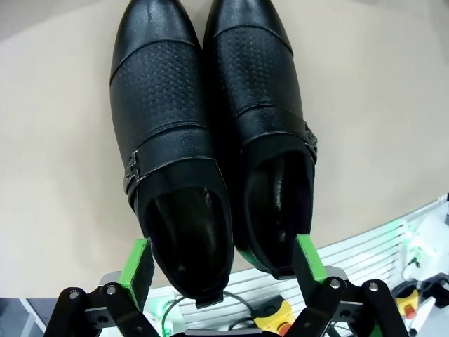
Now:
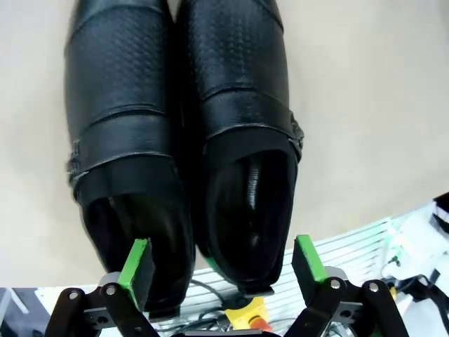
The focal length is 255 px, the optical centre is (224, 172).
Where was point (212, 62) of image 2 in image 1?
[240, 86]
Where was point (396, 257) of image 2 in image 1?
[415, 258]
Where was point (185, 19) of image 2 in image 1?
[214, 51]
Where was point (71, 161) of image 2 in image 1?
[130, 169]
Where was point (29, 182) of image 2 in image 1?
[74, 196]
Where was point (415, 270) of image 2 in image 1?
[435, 269]
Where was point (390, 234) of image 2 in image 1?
[407, 237]
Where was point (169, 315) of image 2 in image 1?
[212, 302]
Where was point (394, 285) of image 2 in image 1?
[416, 287]
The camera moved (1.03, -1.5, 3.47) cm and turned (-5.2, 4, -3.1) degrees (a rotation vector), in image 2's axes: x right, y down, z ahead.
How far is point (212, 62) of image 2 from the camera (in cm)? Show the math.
Match in image 1: (240, 86)
Lens distortion: too large to triangulate
Depth by eye ≈ 14.0 cm
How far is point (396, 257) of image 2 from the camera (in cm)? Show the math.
Match in image 1: (415, 258)
Lens distortion: too large to triangulate
Depth by eye ≈ 55.3 cm
